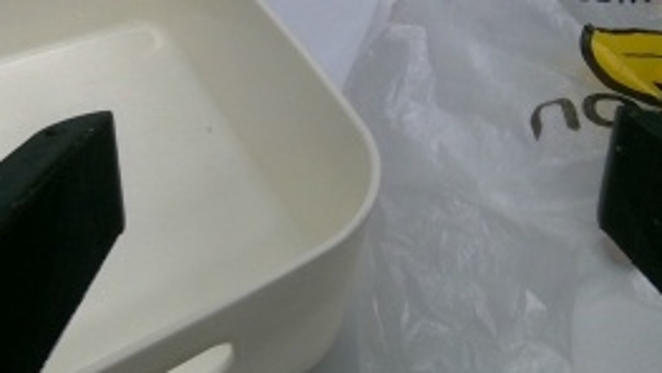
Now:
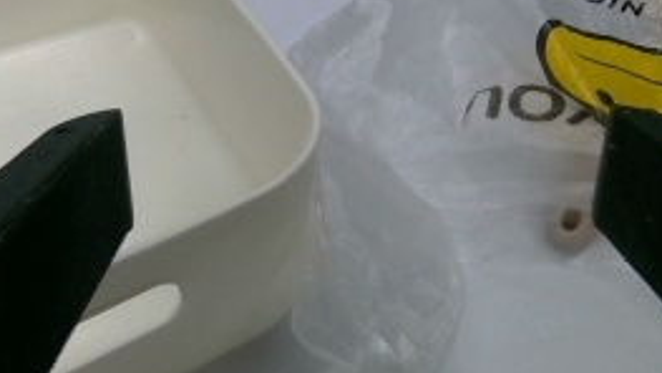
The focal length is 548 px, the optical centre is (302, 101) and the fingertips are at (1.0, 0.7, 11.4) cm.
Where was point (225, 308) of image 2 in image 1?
[275, 356]
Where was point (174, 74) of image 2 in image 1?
[197, 82]
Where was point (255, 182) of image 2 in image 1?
[302, 223]
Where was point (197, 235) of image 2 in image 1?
[257, 297]
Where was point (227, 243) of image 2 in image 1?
[286, 299]
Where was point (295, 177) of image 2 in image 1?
[357, 232]
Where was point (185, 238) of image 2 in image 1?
[241, 304]
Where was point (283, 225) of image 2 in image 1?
[341, 273]
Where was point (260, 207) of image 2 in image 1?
[322, 263]
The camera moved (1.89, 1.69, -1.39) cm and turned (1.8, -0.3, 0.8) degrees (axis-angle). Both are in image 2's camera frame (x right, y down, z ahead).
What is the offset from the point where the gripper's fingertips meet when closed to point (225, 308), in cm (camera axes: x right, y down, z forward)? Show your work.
Same point in image 1: (275, 356)
Lens distortion: small
Without the rotation = (275, 356) rotated by (-1.8, 0.3, -0.8) degrees = (281, 378)
Parallax in y = 378 - 308 = 70 px
Pixels from centre = 378 - 101 = 277 px
Depth = (focal length × move down - pixels from centre × move ahead) / parallax = (548 × 1.69 - 277 × (-1.39)) / 70 = (926.12 - (-385.03)) / 70 = 1311.15 / 70 = 18.7 cm
Right of the camera = (x - centre x) × depth / focal length = (225 - 302) × 18.7 / 548 = -2.6 cm
Down from the camera = (y - centre y) × depth / focal length = (308 - 101) × 18.7 / 548 = 7.1 cm
From the fingertips = (right, down, depth) - fingertips = (-2.6, 7.1, 18.7) - (1.0, 0.7, 11.4) = (-3.6, 6.4, 7.3) cm
Between the fingers? no
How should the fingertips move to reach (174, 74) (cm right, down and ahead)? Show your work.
Same point in image 1: (197, 82)
Lens distortion: small
Without the rotation = (197, 82) rotated by (-1.8, 0.3, -0.8) degrees = (200, 101)
Parallax in y = 101 - 74 = 27 px
Pixels from centre = 101 - 101 = 0 px
Depth = (focal length × move down - pixels from centre × move ahead) / parallax = (548 × 1.69 - 0 × (-1.39)) / 27 = (926.12 - 0) / 27 = 926.12 / 27 = 34.3 cm
Right of the camera = (x - centre x) × depth / focal length = (174 - 302) × 34.3 / 548 = -8.0 cm
Down from the camera = (y - centre y) × depth / focal length = (74 - 101) × 34.3 / 548 = -1.7 cm
From the fingertips = (right, down, depth) - fingertips = (-8.0, -1.7, 34.3) - (1.0, 0.7, 11.4) = (-9.0, -2.4, 22.9) cm
Between the fingers? no
